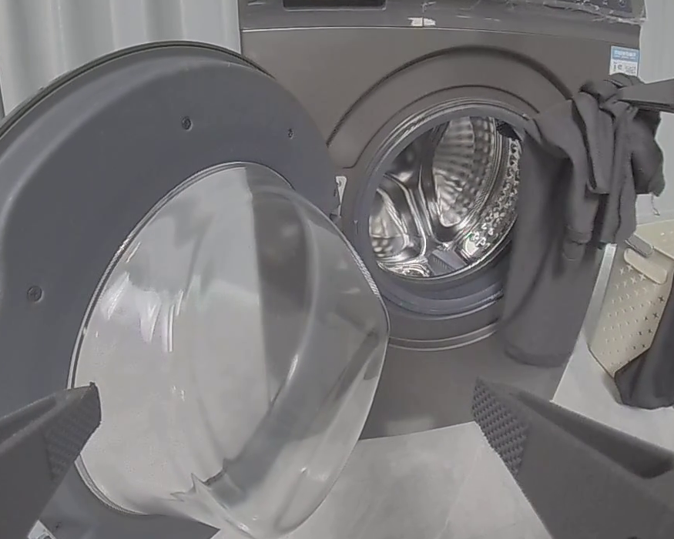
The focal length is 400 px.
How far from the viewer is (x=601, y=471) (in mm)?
65

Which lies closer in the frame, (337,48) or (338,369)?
(338,369)

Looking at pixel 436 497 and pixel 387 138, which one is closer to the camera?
pixel 387 138

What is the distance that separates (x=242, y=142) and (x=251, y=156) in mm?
18

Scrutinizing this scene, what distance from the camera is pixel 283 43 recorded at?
1.310 feet

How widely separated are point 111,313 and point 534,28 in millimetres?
560

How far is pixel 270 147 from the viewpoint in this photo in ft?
1.009

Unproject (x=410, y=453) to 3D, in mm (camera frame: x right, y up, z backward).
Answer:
(144, -357, -760)

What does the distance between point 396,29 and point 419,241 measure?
1.500 ft

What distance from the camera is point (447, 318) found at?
0.649 m

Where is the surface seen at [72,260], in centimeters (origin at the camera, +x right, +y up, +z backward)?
(-12.8, 0.0, -17.0)

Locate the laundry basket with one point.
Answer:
[671,252]

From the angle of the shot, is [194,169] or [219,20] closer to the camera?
[194,169]

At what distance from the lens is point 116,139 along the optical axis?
0.175 m

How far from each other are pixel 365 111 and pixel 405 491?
2.088ft

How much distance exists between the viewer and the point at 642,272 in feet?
2.497

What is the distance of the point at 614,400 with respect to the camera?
2.733 feet

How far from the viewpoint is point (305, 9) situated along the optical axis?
38.5 cm
